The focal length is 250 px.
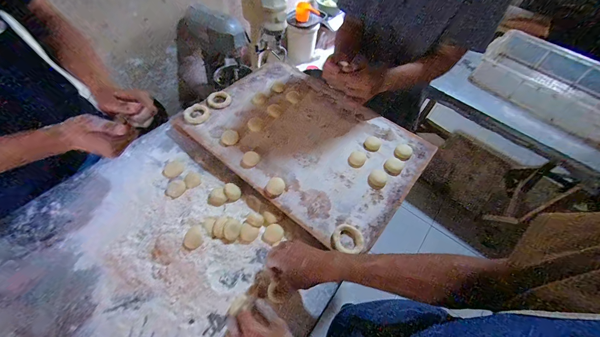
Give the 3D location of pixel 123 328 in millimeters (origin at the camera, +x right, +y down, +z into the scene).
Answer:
(-314, 285, 453)

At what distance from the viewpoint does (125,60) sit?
67.35 inches

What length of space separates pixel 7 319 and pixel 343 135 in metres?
0.780

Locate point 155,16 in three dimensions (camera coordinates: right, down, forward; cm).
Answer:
(-95.9, -100.9, 168.5)

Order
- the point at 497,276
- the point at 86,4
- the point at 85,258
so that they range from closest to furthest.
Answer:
the point at 497,276 < the point at 85,258 < the point at 86,4

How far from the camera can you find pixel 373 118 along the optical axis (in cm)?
75.3

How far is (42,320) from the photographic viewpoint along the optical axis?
1.488 feet

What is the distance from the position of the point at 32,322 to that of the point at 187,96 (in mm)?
1839

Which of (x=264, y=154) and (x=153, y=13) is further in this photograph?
(x=153, y=13)

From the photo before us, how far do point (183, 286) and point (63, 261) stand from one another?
0.850 feet

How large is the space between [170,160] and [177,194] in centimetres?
11.5

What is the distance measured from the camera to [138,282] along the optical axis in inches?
19.27

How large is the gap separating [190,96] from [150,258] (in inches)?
70.71

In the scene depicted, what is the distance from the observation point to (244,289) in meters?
0.499

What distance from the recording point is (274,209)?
58.2 centimetres

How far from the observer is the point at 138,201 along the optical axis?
60.4 centimetres

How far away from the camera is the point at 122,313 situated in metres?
0.465

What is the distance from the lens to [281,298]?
484 millimetres

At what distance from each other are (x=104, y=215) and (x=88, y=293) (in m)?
0.167

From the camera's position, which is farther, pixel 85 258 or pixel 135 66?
pixel 135 66

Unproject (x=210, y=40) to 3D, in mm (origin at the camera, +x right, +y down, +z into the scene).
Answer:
(-640, -913, 1814)

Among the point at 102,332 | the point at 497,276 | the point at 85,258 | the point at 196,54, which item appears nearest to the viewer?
the point at 497,276
